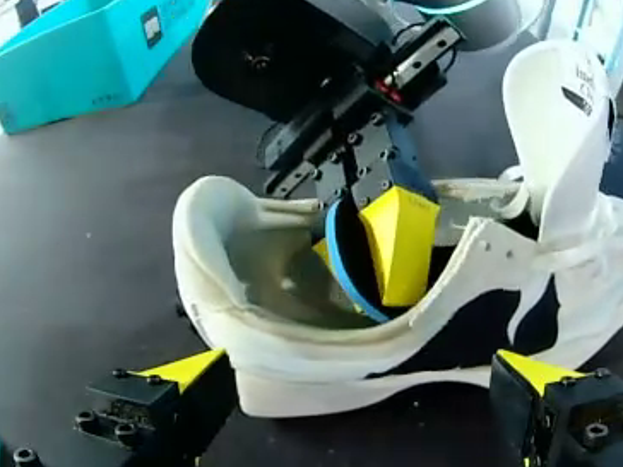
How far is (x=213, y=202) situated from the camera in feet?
0.444

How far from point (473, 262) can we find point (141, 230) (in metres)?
0.259

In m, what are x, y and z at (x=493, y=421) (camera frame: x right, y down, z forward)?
(0.100, 0.110, 0.168)

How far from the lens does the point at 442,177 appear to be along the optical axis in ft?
0.950

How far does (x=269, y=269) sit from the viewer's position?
0.515ft

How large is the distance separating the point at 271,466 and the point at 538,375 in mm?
152

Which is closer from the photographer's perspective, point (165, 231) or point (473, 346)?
point (473, 346)

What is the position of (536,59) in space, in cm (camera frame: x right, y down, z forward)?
(7.9, -6.3, 10.1)

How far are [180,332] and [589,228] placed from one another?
237mm

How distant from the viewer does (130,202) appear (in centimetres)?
30.2

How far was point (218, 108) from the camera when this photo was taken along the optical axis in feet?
1.261

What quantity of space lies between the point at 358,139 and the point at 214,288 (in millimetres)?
85

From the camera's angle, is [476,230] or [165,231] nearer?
[476,230]

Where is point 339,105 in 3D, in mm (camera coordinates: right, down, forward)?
(12, -58, 158)

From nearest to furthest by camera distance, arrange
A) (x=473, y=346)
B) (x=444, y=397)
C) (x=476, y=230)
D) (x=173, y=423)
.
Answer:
(x=173, y=423)
(x=476, y=230)
(x=473, y=346)
(x=444, y=397)

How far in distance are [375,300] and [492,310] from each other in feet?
0.161

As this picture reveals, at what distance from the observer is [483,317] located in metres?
0.128

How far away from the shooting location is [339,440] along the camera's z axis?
175 millimetres

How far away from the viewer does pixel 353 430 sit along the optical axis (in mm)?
178

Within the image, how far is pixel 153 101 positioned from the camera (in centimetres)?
41.4

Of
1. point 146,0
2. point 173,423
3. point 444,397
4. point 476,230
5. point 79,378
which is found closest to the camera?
point 173,423

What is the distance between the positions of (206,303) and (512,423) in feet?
0.357

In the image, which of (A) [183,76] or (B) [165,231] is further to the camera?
(A) [183,76]
